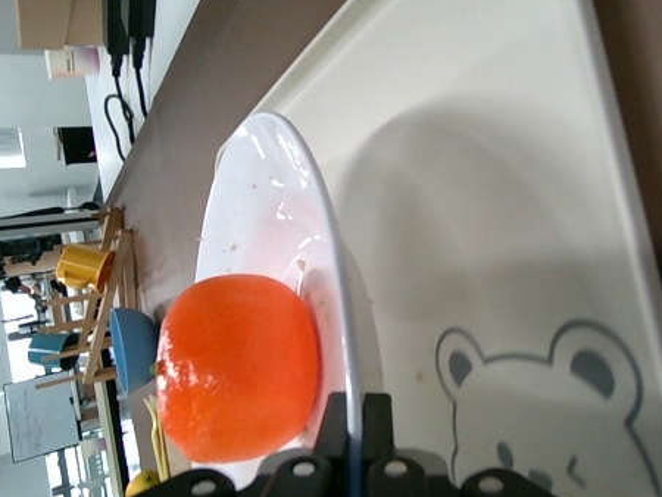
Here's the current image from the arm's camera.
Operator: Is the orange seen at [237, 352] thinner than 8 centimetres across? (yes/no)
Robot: yes
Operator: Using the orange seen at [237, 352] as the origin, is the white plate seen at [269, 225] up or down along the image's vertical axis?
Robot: up
